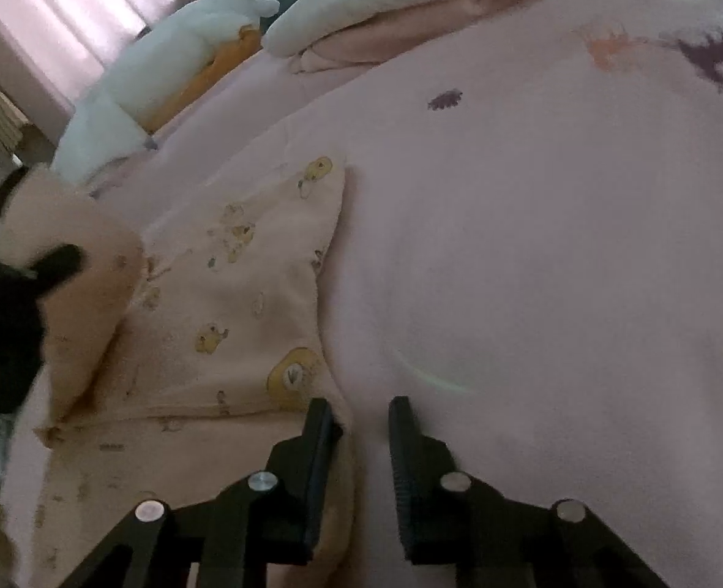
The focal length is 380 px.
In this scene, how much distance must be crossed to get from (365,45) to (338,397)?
305 millimetres

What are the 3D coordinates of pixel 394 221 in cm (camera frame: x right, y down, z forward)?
(1.5, -3.4, 17.6)

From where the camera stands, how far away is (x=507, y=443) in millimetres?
94

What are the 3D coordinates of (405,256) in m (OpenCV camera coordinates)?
(0.018, -0.016, 0.158)

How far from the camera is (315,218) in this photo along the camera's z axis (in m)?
0.193

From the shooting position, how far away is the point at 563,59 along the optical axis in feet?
0.604

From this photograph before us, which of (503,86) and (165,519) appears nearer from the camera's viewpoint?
(165,519)

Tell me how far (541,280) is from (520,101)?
0.126 meters

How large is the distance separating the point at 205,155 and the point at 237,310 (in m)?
0.297

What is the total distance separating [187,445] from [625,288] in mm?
182

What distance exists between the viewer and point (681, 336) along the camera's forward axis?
0.079m

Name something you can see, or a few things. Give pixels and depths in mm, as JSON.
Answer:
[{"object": "pink bedspread", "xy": [582, 284], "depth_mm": 108}]

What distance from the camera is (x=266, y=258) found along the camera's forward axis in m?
0.192

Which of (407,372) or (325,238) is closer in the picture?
(407,372)

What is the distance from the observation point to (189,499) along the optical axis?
0.409 ft

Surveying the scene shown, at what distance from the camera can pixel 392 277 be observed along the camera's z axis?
15.6cm

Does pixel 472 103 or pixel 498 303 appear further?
pixel 472 103

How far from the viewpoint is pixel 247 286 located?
0.618 feet
